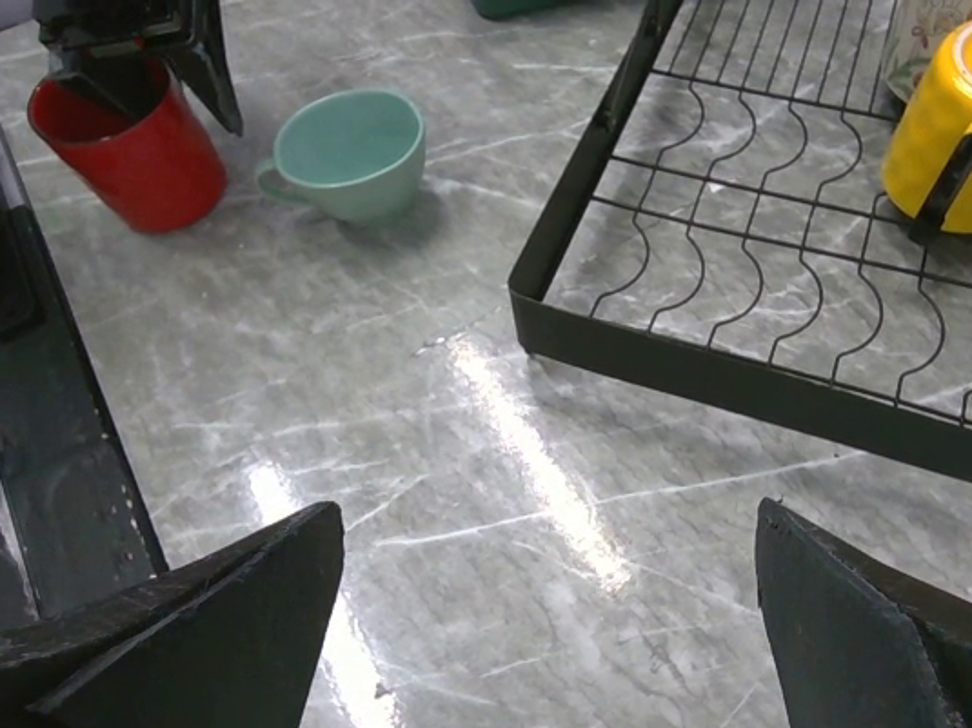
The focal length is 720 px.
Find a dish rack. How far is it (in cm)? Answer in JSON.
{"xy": [720, 255], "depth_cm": 45.9}
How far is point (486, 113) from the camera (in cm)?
53.4
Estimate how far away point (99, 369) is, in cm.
45.3
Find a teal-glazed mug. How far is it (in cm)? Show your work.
Position in the image: (347, 158)
Opposite edges: (281, 128), (421, 173)
Apparent size = sqrt((421 - 281)**2 + (173 - 128)**2) = 147 px
Real size ~ 9.5 cm
Depth = focal length * real size / apparent size = 720 * 9.5 / 147 = 46.5 cm
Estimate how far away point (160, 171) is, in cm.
45.3
